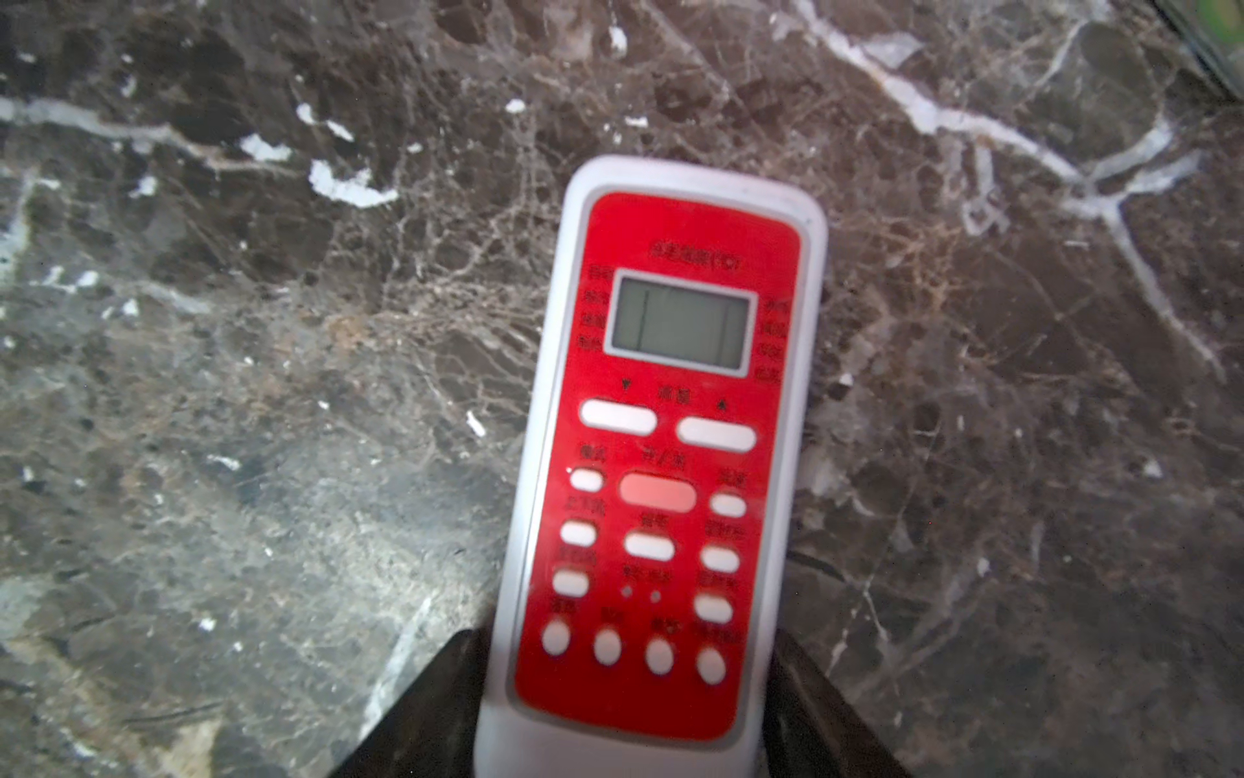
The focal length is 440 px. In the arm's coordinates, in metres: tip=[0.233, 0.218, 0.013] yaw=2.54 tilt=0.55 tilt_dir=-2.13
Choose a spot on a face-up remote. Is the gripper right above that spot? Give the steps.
Face-up remote: at (641, 579)
Where the gripper would land: (612, 653)
Offset right in the picture: about 0.006 m
Offset up in the picture: about 0.018 m
Picture right, in the arm's axes = (cos(yaw), sin(yaw)) = (cos(2.54), sin(2.54)) = (-0.824, 0.566)
Picture up, in the arm's axes = (-sin(yaw), cos(yaw)) = (-0.566, -0.824)
Move = offset right * picture right + offset up * picture up = 0.006 * (-0.824, 0.566) + 0.018 * (-0.566, -0.824) = (-0.015, -0.011) m
Goal = tip + move = (0.233, 0.218) + (-0.015, -0.011) = (0.218, 0.207) m
Length of the move = sqrt((-0.015)^2 + (-0.011)^2) = 0.019 m
Lined up (within 0.02 m)? 0.019 < 0.02, so yes
